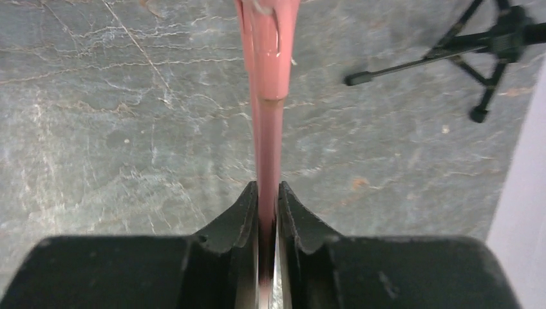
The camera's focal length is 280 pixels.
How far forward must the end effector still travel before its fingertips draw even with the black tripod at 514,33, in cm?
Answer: I'd say 11.7 cm.
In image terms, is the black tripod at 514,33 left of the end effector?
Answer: No
